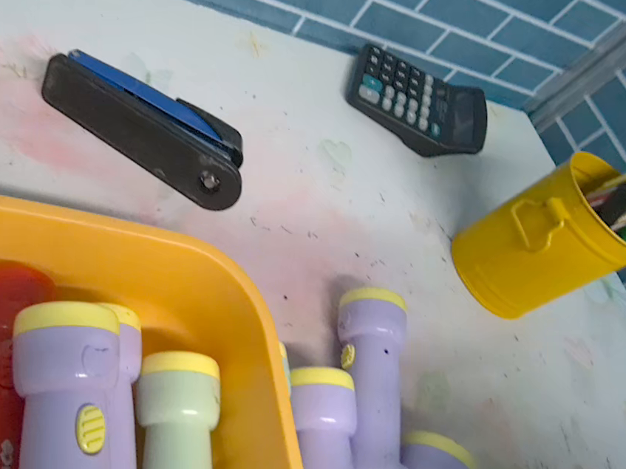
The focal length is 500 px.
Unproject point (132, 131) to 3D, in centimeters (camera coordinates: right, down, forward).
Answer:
(-12.8, -6.8, 33.4)

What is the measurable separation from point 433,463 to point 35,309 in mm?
250

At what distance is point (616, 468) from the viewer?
50.7cm

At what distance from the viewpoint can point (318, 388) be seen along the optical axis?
0.298 meters

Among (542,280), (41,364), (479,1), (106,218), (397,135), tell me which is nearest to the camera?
(41,364)

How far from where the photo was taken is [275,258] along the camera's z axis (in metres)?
0.385

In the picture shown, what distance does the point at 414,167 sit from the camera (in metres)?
0.569

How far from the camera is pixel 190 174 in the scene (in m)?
0.352

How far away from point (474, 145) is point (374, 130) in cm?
10.0

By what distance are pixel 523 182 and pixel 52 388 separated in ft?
2.087

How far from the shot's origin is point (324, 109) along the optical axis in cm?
52.8

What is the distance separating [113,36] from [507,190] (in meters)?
0.477

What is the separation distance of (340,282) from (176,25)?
26.8 centimetres

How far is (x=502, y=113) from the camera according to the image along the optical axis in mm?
775

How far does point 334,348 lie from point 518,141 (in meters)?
0.487

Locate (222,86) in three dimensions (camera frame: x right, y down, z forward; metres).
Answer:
(-0.085, -0.126, 0.451)

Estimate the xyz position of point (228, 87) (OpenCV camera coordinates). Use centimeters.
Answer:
(-8.1, -12.6, 45.6)

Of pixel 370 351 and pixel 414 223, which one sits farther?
pixel 414 223

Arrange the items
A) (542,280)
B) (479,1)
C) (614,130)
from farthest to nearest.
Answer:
(614,130) > (479,1) > (542,280)

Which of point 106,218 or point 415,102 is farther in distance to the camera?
point 415,102

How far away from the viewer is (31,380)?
0.572ft

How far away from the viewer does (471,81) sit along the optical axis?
0.780 metres
